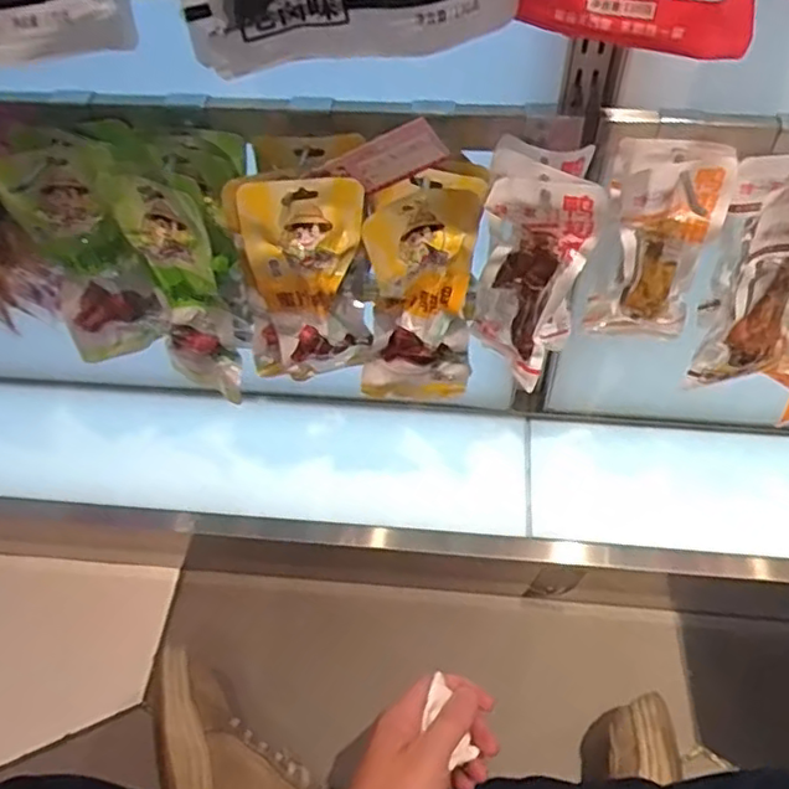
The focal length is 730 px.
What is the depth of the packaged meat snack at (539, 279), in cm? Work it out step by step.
Edge pixels: (582, 179), (522, 388)
True size ~ 16.0 cm
Apparent size = sqrt((582 - 522)**2 + (388 - 179)**2) = 217 px
Distance = focal length * true size / apparent size = 730 * 16.0 / 217 = 53.8 cm
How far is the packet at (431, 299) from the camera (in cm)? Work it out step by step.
Edge pixels: (429, 168), (406, 400)
True size ~ 17.5 cm
Apparent size = sqrt((429 - 406)**2 + (400 - 168)**2) = 233 px
Distance = focal length * true size / apparent size = 730 * 17.5 / 233 = 54.8 cm
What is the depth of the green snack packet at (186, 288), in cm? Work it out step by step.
Edge pixels: (145, 175), (231, 402)
True size ~ 18.5 cm
Apparent size = sqrt((231 - 145)**2 + (402 - 175)**2) = 243 px
Distance = focal length * true size / apparent size = 730 * 18.5 / 243 = 55.6 cm
